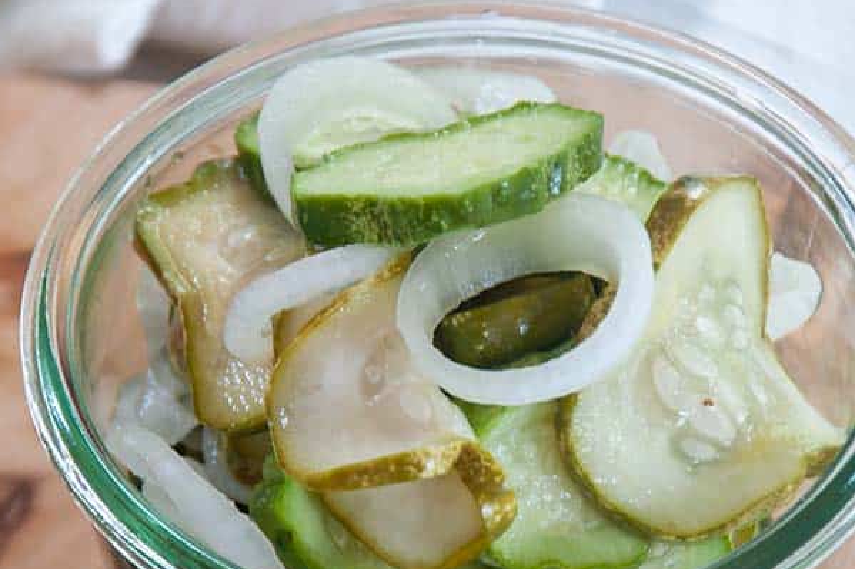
what depth is the pickle slice with seeds located at (698, 382) at
Give it in mm. Just the number.
324

the pickle slice with seeds located at (698, 382) how wide
Give it in mm. Just the number.
32

how far away is the translucent onion slice located at (219, 538) from the camera in this shot
Give it in mm. Just the number.
330

What is the true 3D distance from the pickle slice with seeds located at (698, 382) to the translucent onion slice located at (219, 538) (mm)? Just the number.
60

